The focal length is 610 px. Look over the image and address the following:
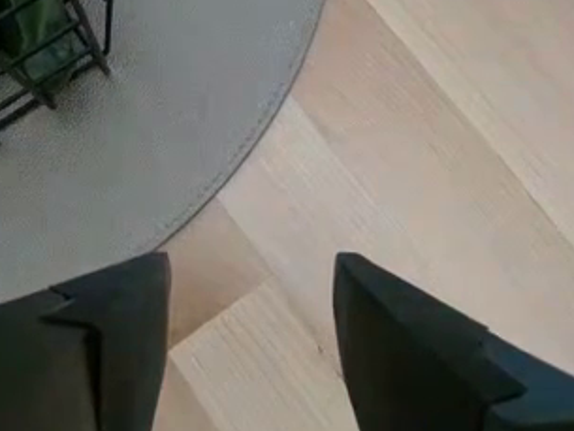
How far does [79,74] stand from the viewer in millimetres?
235

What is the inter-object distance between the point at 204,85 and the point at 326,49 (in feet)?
0.166

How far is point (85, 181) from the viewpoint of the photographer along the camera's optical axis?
0.229m

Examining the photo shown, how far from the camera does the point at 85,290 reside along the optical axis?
80 millimetres

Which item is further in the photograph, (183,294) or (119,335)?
(183,294)

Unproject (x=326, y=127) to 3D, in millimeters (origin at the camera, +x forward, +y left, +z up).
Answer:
(240, -15, 34)

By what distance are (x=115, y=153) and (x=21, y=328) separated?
0.583 ft

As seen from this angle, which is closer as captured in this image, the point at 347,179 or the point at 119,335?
the point at 119,335

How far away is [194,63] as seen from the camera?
24.0 centimetres

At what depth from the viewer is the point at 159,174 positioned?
232 mm

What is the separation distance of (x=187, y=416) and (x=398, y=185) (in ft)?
0.378

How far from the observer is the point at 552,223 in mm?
241

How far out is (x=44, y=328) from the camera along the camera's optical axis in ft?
0.209

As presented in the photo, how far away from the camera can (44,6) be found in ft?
0.679

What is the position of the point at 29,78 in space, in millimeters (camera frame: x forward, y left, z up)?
(214, 96, 51)

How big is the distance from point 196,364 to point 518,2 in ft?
0.620

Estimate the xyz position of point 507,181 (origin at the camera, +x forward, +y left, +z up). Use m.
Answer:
(0.242, -0.081, 0.013)

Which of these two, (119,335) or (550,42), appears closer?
(119,335)

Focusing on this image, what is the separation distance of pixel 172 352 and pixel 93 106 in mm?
100

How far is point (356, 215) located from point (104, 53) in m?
0.118

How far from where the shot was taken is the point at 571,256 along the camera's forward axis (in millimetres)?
239
